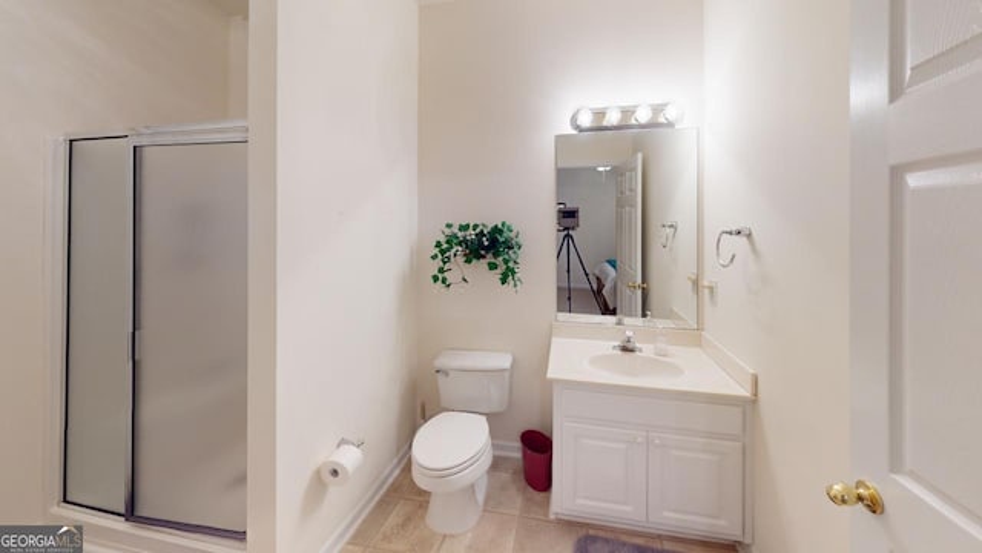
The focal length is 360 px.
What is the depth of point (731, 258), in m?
1.683
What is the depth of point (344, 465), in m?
1.496
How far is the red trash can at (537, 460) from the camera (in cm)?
207.6
